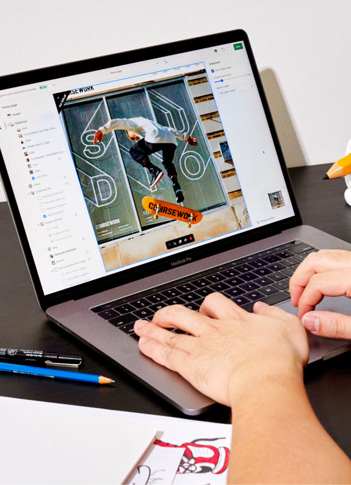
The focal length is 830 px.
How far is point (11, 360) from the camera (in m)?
0.838
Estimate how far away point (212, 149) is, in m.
1.027
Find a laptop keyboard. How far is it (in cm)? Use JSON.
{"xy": [218, 279], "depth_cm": 94.7}
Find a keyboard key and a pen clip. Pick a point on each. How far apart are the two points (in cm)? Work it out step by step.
Keyboard key: at (268, 300), depth ≈ 88.8 cm
Pen clip: at (62, 364), depth ≈ 83.4 cm
Offset across the image ≈ 22.1 cm
Depth offset = 88.8 − 83.4 = 5.4 cm
Total distance = √(offset across the image² + depth offset²) = √(22.1² + 5.4²) = 22.8 cm
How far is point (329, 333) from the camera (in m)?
0.803
